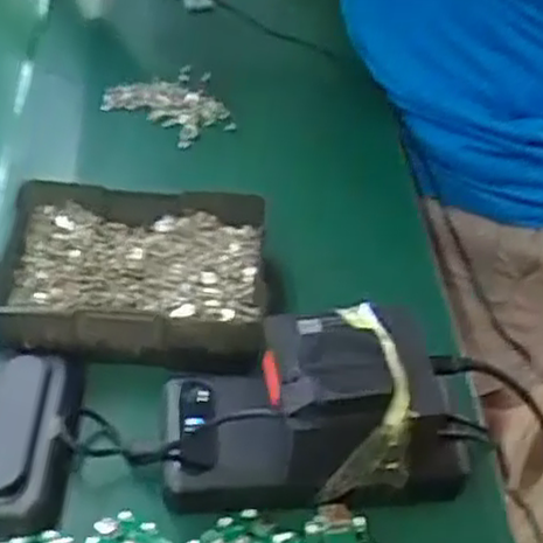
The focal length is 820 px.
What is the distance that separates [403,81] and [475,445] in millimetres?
368

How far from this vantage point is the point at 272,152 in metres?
0.701

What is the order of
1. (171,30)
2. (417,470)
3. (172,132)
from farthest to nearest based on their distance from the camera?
(171,30), (172,132), (417,470)

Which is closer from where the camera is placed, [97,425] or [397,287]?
[97,425]

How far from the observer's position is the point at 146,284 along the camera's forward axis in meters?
0.510

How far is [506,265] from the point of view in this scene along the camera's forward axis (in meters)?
0.711

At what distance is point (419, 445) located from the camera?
41.7cm

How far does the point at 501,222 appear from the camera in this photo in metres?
0.704

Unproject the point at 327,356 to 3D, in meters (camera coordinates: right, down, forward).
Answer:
(0.027, 0.040, 0.389)

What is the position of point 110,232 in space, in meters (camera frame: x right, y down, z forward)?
(-0.104, -0.025, 0.531)

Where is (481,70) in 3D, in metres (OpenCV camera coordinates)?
(0.174, -0.166, 0.691)

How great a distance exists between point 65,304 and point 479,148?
36.9cm

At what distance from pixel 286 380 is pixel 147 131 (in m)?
0.318

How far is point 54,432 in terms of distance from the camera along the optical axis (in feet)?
1.395

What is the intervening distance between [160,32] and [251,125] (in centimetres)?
22.7

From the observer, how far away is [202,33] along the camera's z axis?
0.824 metres

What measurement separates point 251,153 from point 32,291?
0.842 ft

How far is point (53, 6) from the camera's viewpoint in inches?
34.38

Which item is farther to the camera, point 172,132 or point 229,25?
point 229,25

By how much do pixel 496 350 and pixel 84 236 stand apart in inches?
16.41

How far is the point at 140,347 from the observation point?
1.549 feet

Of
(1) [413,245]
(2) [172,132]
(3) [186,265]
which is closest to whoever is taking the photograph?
(3) [186,265]

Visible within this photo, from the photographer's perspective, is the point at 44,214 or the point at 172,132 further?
the point at 172,132
